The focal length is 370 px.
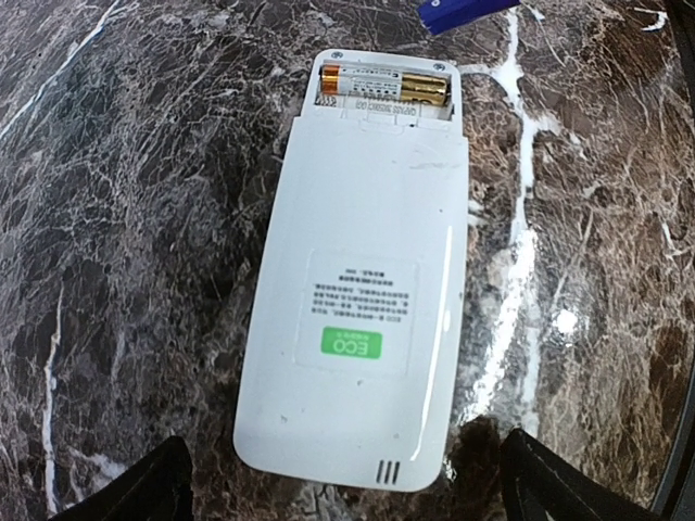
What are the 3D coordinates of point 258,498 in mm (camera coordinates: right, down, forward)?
(-24, 73, 97)

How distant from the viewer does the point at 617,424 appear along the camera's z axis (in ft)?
0.314

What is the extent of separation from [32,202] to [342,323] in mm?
149

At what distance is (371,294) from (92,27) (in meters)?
0.219

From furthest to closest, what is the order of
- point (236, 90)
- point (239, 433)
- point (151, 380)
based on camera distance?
point (236, 90)
point (151, 380)
point (239, 433)

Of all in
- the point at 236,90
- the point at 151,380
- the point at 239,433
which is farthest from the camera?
the point at 236,90

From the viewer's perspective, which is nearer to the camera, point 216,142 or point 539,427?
point 539,427

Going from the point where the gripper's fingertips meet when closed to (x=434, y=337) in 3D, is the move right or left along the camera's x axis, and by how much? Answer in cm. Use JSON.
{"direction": "right", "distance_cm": 2.2}

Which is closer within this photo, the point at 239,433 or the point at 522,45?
the point at 239,433

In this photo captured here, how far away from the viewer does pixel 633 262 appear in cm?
10.9

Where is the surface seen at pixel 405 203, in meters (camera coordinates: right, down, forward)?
(0.018, -0.016, 0.099)

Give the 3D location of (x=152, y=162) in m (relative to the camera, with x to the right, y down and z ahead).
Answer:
(-0.071, -0.038, 0.127)

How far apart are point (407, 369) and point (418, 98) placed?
87mm

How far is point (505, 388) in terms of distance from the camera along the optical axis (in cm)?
10.2

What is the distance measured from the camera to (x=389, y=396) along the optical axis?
0.285 feet

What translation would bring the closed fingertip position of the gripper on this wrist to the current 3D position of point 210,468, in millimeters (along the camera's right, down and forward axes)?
(-43, 11, 7)

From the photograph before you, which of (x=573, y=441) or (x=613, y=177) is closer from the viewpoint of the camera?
(x=573, y=441)

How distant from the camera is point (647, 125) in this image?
0.405 ft

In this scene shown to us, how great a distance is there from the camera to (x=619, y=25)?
0.141m

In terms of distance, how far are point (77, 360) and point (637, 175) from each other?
23.1cm

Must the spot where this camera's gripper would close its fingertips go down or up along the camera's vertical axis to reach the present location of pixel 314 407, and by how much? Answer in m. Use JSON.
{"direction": "up", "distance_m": 0.018}

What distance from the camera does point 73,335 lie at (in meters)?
0.111

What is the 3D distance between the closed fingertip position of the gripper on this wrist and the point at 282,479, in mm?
23

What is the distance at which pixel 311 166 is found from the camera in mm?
103

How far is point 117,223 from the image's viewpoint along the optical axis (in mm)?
121

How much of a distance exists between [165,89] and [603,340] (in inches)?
7.69

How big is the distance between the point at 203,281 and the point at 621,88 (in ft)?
0.658
